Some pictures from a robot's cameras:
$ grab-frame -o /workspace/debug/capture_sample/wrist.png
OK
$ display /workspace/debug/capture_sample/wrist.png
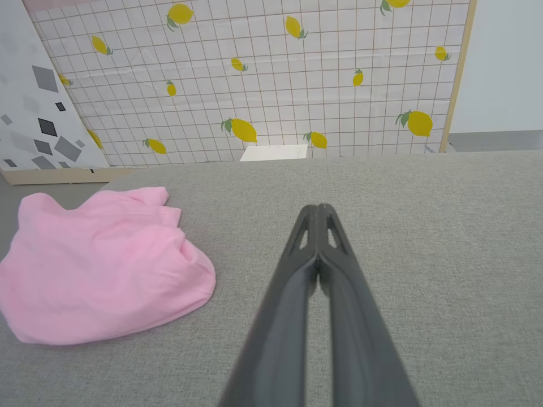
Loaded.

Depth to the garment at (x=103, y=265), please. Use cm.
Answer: 24.2 centimetres
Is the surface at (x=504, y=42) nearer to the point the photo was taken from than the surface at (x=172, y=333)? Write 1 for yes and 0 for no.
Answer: 0
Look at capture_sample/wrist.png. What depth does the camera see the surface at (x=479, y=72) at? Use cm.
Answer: 80.3 centimetres
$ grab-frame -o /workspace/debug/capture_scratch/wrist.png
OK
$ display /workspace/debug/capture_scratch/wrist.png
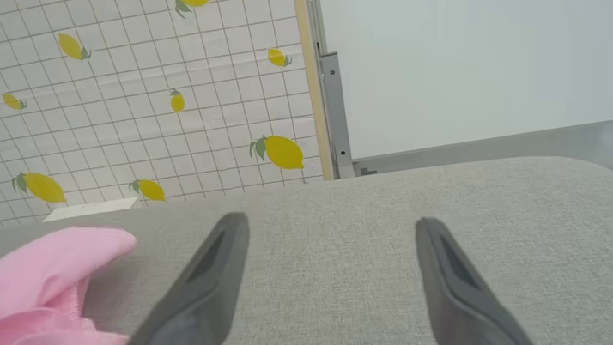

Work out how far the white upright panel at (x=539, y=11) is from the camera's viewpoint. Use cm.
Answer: 94.4 centimetres
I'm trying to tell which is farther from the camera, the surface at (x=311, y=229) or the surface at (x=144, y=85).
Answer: The surface at (x=144, y=85)
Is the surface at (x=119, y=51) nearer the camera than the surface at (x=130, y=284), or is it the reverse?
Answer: The surface at (x=130, y=284)
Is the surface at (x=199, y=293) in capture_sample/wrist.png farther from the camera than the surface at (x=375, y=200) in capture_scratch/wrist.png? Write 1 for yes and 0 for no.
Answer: 0
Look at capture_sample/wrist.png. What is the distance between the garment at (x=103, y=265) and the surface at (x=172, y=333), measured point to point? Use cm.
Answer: 7.9 centimetres
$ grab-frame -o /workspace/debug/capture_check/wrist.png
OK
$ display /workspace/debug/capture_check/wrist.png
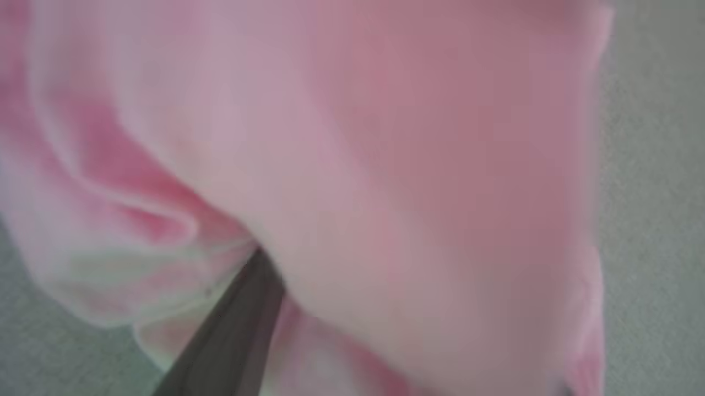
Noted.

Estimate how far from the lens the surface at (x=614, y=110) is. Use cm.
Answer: 11.1 centimetres
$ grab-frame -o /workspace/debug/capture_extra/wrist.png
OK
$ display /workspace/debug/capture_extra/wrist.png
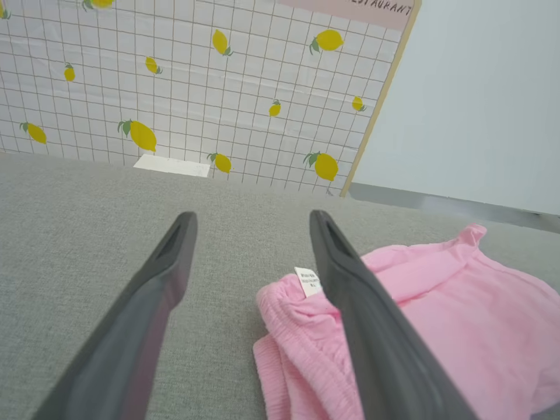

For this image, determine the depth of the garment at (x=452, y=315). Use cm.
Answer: 24.4 centimetres
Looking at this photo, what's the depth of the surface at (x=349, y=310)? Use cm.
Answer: 7.5 centimetres
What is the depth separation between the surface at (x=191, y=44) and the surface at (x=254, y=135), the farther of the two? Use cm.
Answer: 15.9 centimetres
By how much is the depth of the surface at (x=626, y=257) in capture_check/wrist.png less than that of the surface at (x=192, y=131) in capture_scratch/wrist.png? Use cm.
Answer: 83.9 centimetres
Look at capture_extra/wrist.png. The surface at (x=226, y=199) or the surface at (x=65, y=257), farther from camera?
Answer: The surface at (x=226, y=199)
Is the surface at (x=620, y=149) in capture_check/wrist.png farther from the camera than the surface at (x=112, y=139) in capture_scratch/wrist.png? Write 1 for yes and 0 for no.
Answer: 0
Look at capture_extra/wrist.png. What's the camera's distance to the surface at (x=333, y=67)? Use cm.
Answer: 76.9 centimetres
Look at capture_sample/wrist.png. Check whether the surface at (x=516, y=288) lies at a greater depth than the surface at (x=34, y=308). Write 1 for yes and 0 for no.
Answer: 0
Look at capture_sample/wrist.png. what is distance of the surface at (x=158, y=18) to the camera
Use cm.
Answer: 77.4 centimetres
